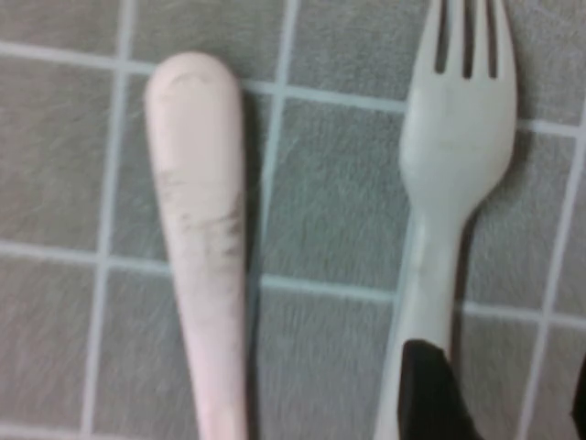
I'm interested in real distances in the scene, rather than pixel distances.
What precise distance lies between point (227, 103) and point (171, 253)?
46 mm

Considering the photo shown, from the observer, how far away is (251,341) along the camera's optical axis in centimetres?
17.4

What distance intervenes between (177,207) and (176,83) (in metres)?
0.034

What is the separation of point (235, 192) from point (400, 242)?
53mm

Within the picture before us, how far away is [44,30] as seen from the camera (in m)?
0.153

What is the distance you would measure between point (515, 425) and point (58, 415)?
0.145 meters

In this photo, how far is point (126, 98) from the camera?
6.25 inches

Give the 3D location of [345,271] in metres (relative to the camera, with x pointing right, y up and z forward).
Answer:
(0.017, -0.012, 0.170)

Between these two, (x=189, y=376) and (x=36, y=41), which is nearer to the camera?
(x=36, y=41)

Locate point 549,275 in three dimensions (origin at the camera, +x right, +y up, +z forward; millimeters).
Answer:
(80, -13, 173)

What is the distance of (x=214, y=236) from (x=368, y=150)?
0.052 metres

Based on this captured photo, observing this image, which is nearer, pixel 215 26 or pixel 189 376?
pixel 215 26

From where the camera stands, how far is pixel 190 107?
0.152 m

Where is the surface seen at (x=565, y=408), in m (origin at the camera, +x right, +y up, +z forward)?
(0.089, -0.057, 0.181)

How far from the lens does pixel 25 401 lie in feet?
0.566

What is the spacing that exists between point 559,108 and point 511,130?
0.018m

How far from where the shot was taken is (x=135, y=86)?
15.8cm

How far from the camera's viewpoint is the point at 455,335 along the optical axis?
0.576ft

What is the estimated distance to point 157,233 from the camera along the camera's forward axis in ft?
0.545

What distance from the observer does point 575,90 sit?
6.45 inches
